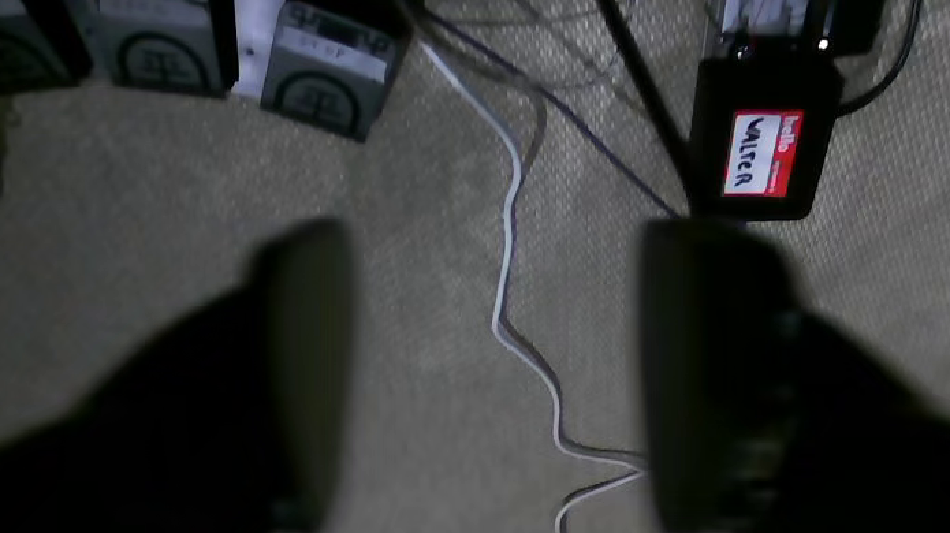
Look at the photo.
Query: the depth at the red label in m? No need to be exact.
Result: Relative to the camera, the red label sits at a depth of 0.57 m.
Query: Ignore everything else; how wide is the red label in m? No need to be exact.
Result: The breadth of the red label is about 0.05 m.
